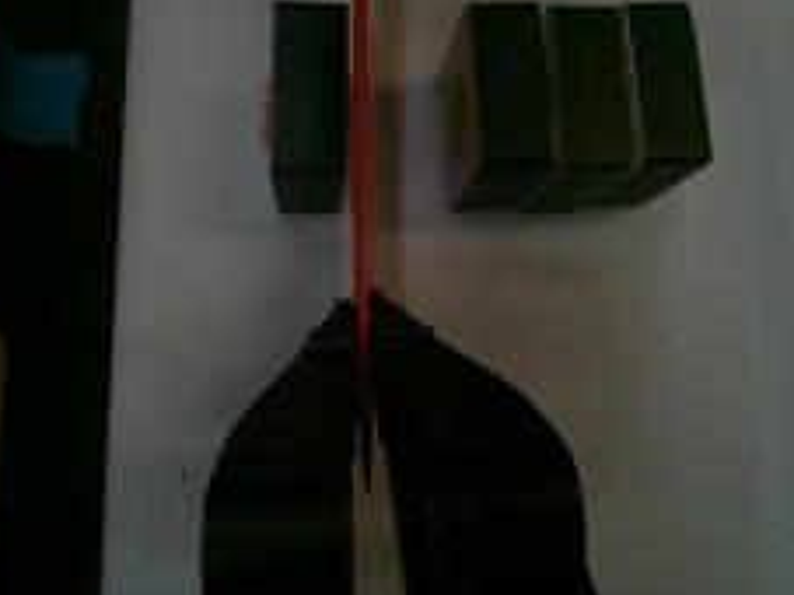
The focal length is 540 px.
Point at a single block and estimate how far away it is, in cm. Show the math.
Pixel: (309, 110)
Opposite edges: (275, 106), (348, 108)
Apparent size = sqrt((348 - 275)^2 + (108 - 106)^2) = 73 px
Actual size: about 1.7 cm
Distance from the camera = focal length * actual size / apparent size = 540 * 1.7 / 73 = 12.6 cm
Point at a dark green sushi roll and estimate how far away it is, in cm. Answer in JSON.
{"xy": [578, 103], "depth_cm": 12.3}
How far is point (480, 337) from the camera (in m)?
0.148
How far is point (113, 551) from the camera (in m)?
0.135
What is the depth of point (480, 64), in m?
0.123
